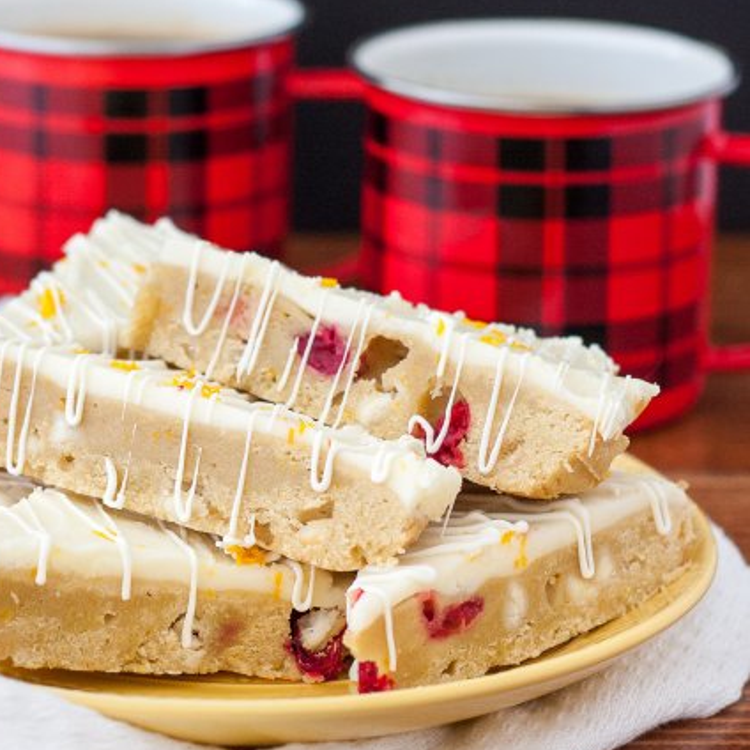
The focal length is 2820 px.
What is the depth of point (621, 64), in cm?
66.9
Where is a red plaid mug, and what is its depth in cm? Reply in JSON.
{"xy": [119, 112], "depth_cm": 63.7}
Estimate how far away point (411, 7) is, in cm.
75.5
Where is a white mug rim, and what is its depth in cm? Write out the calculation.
Location: (538, 103)
Edges: (351, 64), (736, 75)
Apparent span = √((736 − 351)² + (75 − 64)²) = 385 px
True span ≈ 8.4 cm
Depth = focal length × true span / apparent span = 2820 × 8.4 / 385 = 61.5 cm
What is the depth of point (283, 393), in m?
0.54
